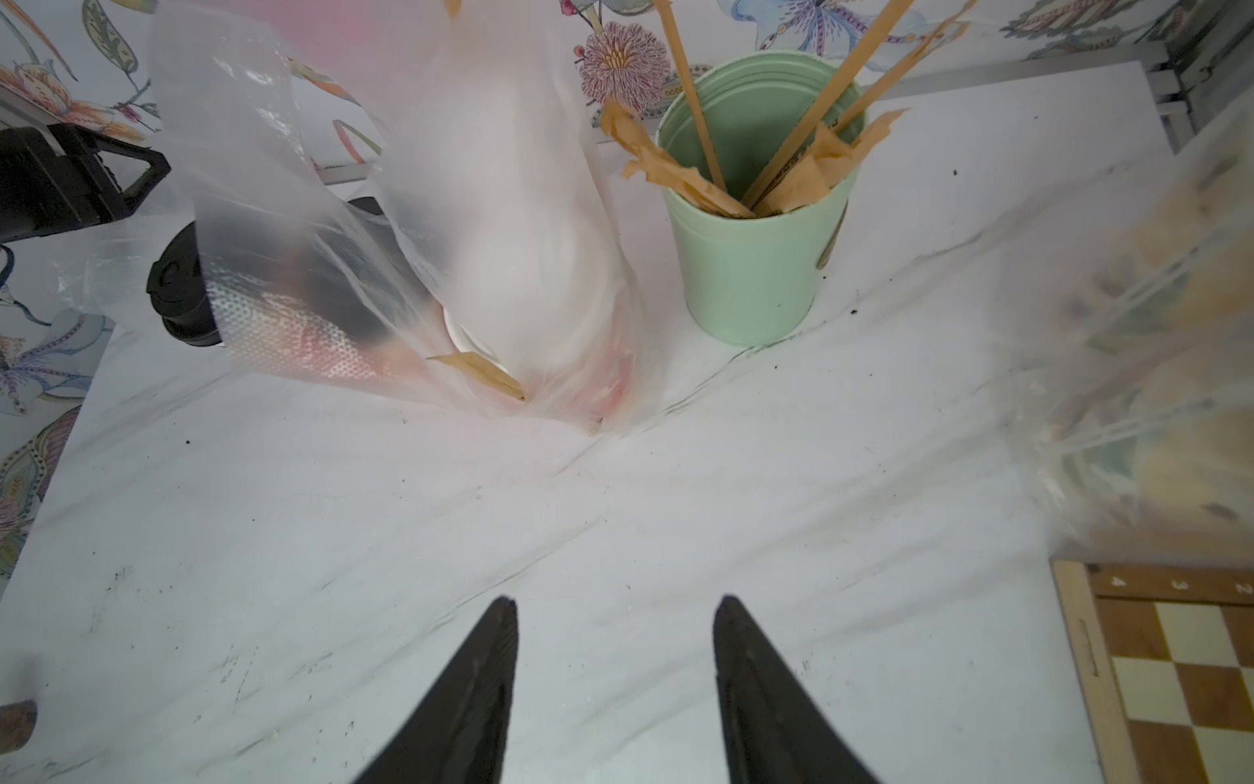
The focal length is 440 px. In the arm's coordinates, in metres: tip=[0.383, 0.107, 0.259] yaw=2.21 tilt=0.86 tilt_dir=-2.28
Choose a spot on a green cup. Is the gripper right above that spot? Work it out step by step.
Green cup: pixel (753, 272)
Spot straight below the gripper: (698, 577)
Gap right in the image ≈ 0.049 m
Gap up in the image ≈ 0.155 m
Image right, in the arm's axes = (cos(yaw), sin(yaw)) = (cos(2.21), sin(2.21)) = (-0.597, 0.803)
Image up, in the arm's axes = (-sin(yaw), cos(yaw)) = (-0.803, -0.597)
Move = gap right · image right + gap up · image up = 0.049 · (-0.597, 0.803) + 0.155 · (-0.803, -0.597) = (-0.154, -0.053) m
Goal = tip + move = (0.383, 0.107) + (-0.154, -0.053) = (0.229, 0.054) m
Length of the move = √((-0.154)² + (-0.053)²) = 0.163 m
Lined up (within 0.02 m)? 0.163 ≥ 0.02, so no
